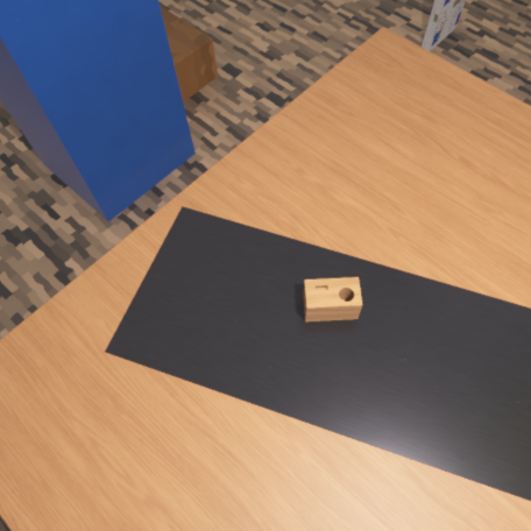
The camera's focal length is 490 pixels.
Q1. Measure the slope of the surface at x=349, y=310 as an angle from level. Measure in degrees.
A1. approx. 88°

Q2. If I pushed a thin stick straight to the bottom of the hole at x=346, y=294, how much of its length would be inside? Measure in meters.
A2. approx. 0.043 metres

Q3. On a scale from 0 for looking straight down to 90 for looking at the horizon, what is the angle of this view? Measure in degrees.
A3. approx. 28°

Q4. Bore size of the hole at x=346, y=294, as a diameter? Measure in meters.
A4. approx. 0.022 metres

